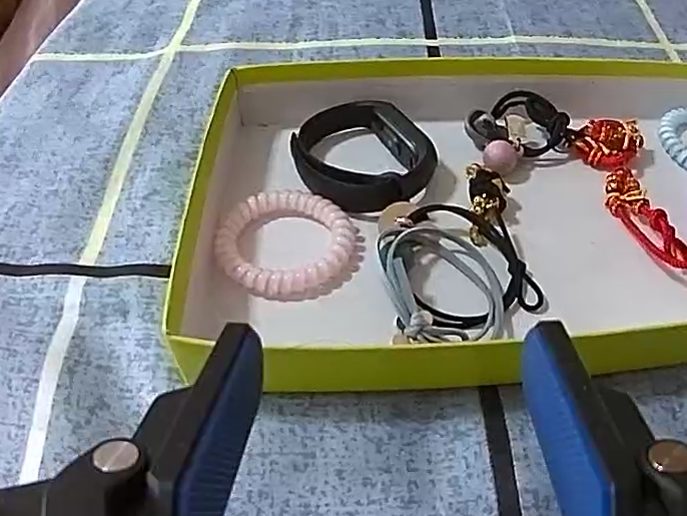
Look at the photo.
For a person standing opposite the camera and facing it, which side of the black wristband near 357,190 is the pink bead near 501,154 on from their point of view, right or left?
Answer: left
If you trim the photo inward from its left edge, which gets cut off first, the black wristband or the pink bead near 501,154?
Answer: the black wristband
